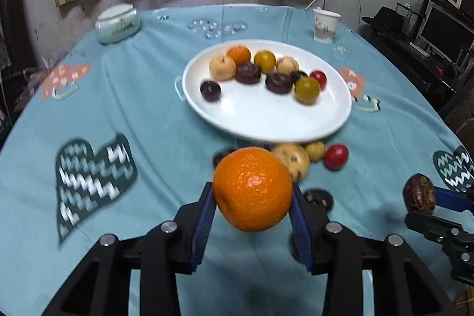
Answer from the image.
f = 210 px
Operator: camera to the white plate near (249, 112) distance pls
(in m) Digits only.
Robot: 0.29
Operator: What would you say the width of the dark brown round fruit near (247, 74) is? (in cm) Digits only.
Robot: 4
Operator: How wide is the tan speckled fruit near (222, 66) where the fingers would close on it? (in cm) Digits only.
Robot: 4
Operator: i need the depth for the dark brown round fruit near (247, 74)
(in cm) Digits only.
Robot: 32
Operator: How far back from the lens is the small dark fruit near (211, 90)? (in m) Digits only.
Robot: 0.28
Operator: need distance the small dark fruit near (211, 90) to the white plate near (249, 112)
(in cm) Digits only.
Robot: 6
